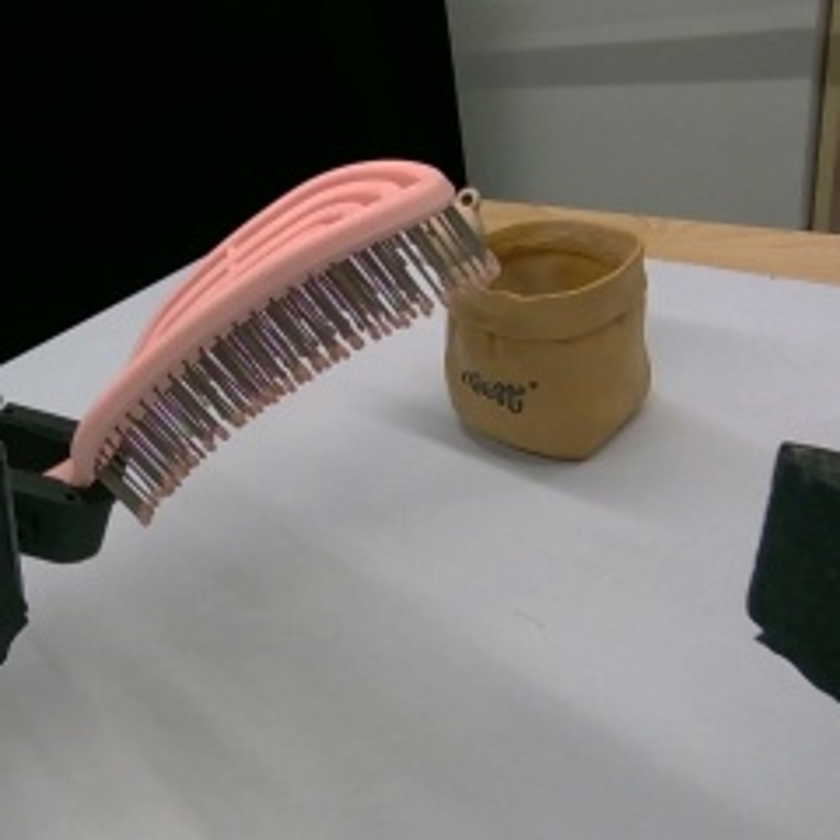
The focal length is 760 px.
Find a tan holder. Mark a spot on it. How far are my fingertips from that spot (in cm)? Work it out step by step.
Where the fingertips would meet: at (373, 463), depth ≈ 11.2 cm
Tan holder: at (544, 341), depth ≈ 28.0 cm
Forward = object depth - fingertip depth = 28.0 - 11.2 = 16.8 cm
Right of the fingertips ≈ 7.6 cm
Down from the fingertips ≈ -3.5 cm
Distance = sqrt(forward^2 + right^2 + down^2) = sqrt(16.8^2 + 7.6^2 + (-3.5)^2) = 18.8 cm
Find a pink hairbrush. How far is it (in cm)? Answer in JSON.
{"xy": [362, 246], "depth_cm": 16.2}
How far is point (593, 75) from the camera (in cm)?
142.3
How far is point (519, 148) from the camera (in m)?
1.61
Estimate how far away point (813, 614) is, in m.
0.08
